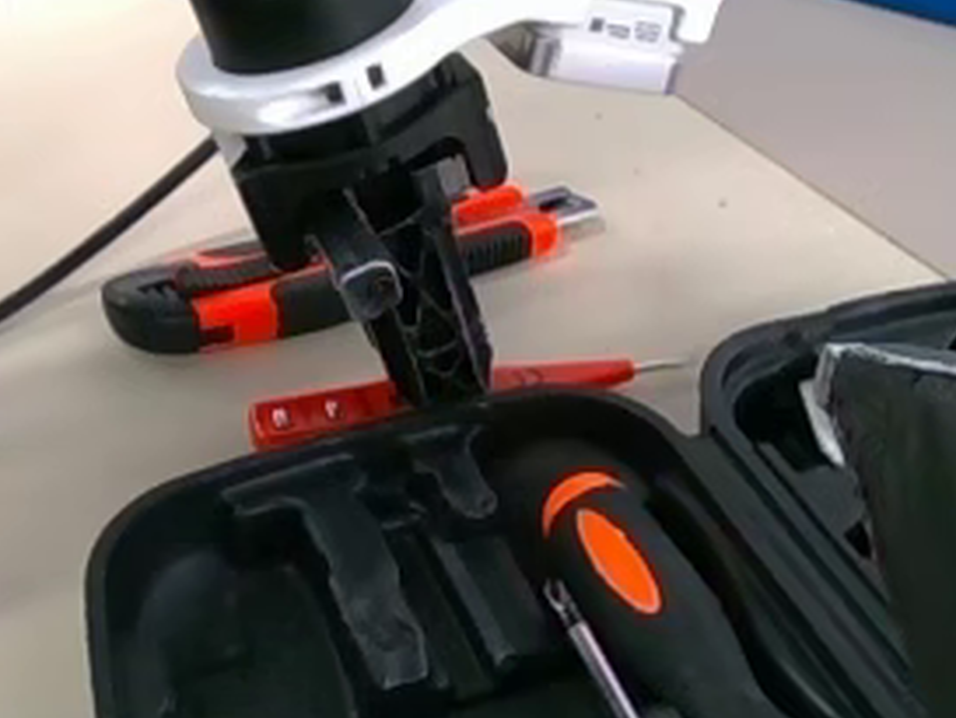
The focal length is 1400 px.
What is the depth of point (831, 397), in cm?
10.2
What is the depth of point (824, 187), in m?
0.45
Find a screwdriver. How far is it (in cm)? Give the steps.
Location: (656, 618)
Endpoints: (603, 659), (708, 589)
Size in the image = sqrt((708 - 603)**2 + (659 - 589)**2) = 126 px
True size ~ 2.6 cm
Depth = focal length * true size / size in the image = 1400 * 2.6 / 126 = 28.9 cm
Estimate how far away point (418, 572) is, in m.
0.31
